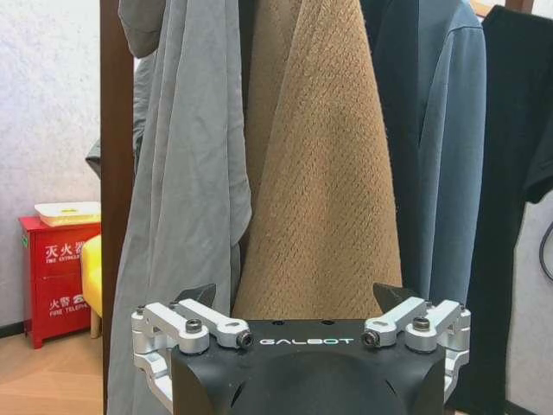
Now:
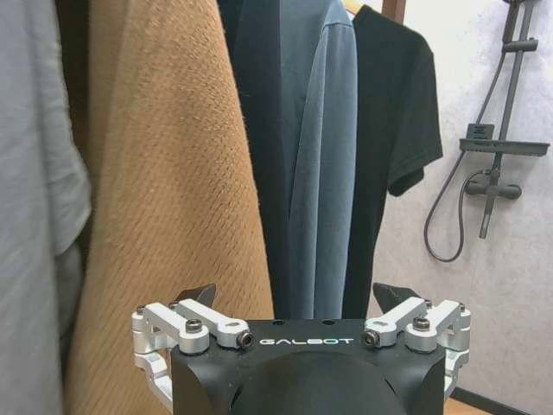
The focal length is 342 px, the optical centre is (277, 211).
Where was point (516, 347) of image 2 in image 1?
out of view
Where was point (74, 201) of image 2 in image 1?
[244, 202]
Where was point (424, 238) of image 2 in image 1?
[539, 258]
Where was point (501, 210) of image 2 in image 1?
out of view
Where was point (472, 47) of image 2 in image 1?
out of view
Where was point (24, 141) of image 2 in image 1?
[218, 153]
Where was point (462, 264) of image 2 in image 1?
out of view
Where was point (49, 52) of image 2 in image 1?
[236, 82]
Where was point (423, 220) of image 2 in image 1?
[539, 237]
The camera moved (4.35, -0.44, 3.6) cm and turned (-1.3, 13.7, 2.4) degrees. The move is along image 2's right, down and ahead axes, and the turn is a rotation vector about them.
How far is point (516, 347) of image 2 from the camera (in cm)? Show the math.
Match in image 1: out of view, so can't triangulate
Depth by eye ≈ 138.0 cm
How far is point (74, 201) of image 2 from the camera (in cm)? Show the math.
Match in image 1: (244, 202)
Lens distortion: small
With the camera's turn undone = (244, 202) rotated by (1.3, -13.7, -2.4) degrees = (157, 197)
Disparity in x = 157 − 74 = 83 px
Pixels from centre = 157 − 277 = -120 px
Depth = (focal length × move right − pixels from centre × move ahead) ÷ disparity = (342 × 4.35 − (-120) × 3.6) ÷ 83 = (1487.7 − (-432)) ÷ 83 = 1919.7 ÷ 83 = 23.1 cm
